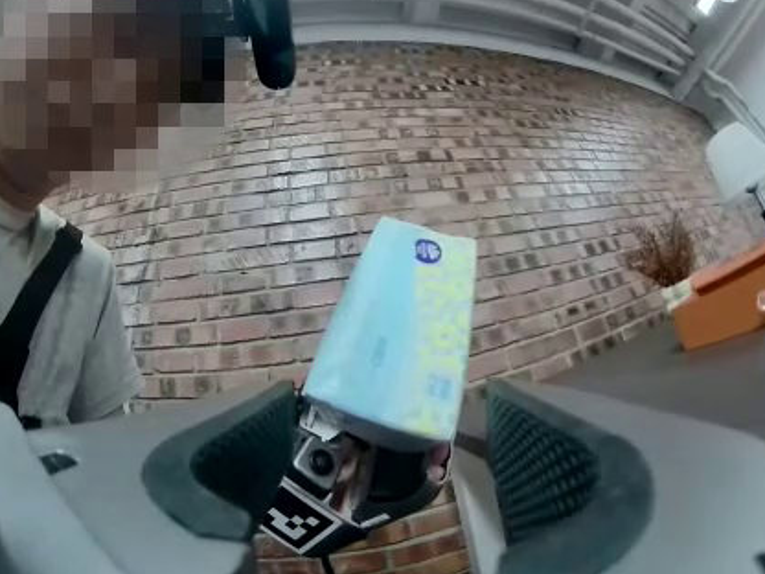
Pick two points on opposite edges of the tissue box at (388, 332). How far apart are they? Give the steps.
Real size ≈ 7.3 cm
Edge pixels: (331, 318), (468, 353)
Size in pixels = sqrt((468 - 331)^2 + (353 - 318)^2) = 141 px
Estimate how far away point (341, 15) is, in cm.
145.3
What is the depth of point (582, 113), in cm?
114.9
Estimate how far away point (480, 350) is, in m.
0.602
